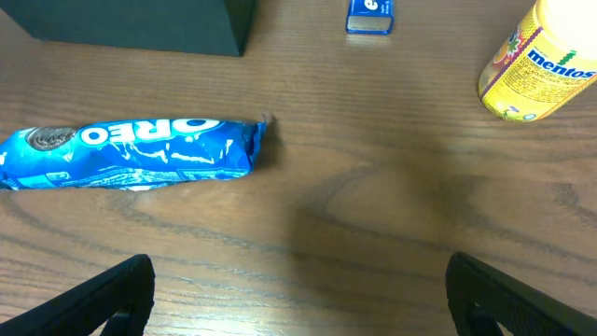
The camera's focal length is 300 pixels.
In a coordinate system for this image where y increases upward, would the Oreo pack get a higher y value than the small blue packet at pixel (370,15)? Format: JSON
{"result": "no"}

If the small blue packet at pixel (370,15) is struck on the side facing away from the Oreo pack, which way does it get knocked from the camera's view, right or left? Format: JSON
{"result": "left"}

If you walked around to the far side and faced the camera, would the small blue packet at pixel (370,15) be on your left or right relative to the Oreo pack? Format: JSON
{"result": "left"}

